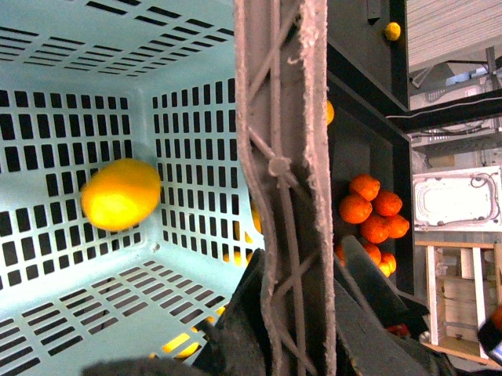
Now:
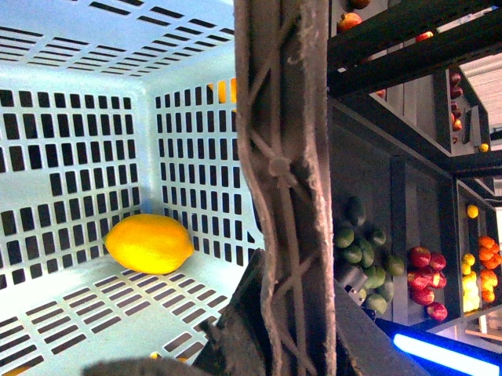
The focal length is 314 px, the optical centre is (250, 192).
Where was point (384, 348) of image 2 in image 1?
on the gripper
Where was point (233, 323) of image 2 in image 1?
on the gripper
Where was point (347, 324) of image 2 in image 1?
on the gripper
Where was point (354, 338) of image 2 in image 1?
on the gripper
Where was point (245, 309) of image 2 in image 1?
on the gripper
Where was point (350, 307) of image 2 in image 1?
on the gripper
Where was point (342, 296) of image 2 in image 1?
on the gripper
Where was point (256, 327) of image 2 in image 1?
on the gripper
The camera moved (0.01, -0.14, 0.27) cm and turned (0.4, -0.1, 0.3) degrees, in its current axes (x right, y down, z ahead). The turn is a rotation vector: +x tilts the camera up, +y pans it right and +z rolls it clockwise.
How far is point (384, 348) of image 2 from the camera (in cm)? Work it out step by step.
Same point in image 1: it moves with the camera, so can't triangulate
Depth ~ 6.5 cm
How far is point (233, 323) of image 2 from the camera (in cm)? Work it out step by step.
Same point in image 1: it moves with the camera, so can't triangulate
Depth ~ 7.0 cm
